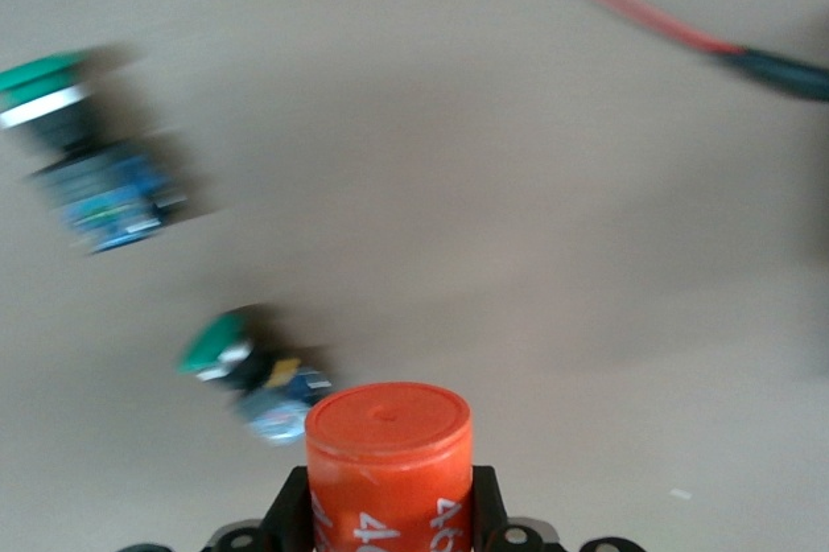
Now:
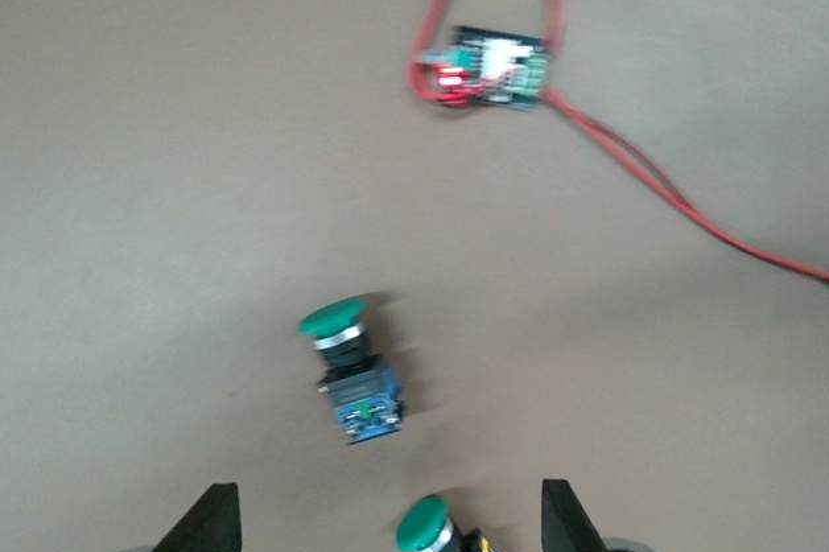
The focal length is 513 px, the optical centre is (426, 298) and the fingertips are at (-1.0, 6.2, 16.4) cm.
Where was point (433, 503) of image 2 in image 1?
[221, 322]
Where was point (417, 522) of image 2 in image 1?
[200, 343]
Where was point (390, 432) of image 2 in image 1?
[142, 239]
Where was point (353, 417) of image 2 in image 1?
[89, 220]
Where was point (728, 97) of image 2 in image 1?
out of view
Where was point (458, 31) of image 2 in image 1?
out of view
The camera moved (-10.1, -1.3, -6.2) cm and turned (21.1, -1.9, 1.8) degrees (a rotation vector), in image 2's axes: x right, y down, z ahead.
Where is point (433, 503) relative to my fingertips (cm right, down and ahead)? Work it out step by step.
Same point in image 1: (221, 322)
Lens distortion: small
Corrected for the turn = (221, 322) rotated by (-21.1, 1.9, -1.8) degrees = (227, 529)
Shift in x = 227 - 433 = -206 px
Pixels from centre = 227 - 426 = -199 px
Depth = (focal length * move right - pixels from centre * move ahead) / shift = (513 * (-10.1) - (-199) * (-6.2)) / (-206) = (-5181.3 - 1233.8) / (-206) = -6415.1 / (-206) = 31.1 cm
Right of the camera = (x - centre x) * depth / focal length = (433 - 426) * 31.1 / 513 = 0.4 cm
Down from the camera = (y - centre y) * depth / focal length = (503 - 298) * 31.1 / 513 = 12.4 cm
From the fingertips = (right, down, depth) - fingertips = (0.4, 12.4, 31.1) - (-1.0, 6.2, 16.4) = (1.4, 6.2, 14.7) cm
If I closed now, would that point be between the fingertips? no
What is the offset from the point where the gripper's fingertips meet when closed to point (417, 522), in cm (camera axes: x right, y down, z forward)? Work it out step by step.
Same point in image 1: (200, 343)
Lens distortion: small
Corrected for the turn = (200, 343) rotated by (-21.1, 1.9, -1.8) degrees = (201, 555)
Shift in x = 201 - 417 = -216 px
Pixels from centre = 201 - 426 = -225 px
Depth = (focal length * move right - pixels from centre * move ahead) / shift = (513 * (-10.1) - (-225) * (-6.2)) / (-216) = (-5181.3 - 1395) / (-216) = -6576.3 / (-216) = 30.4 cm
Right of the camera = (x - centre x) * depth / focal length = (417 - 426) * 30.4 / 513 = -0.5 cm
Down from the camera = (y - centre y) * depth / focal length = (522 - 298) * 30.4 / 513 = 13.3 cm
From the fingertips = (right, down, depth) - fingertips = (-0.5, 13.3, 30.4) - (-1.0, 6.2, 16.4) = (0.5, 7.1, 14.0) cm
If I closed now, would that point be between the fingertips? no
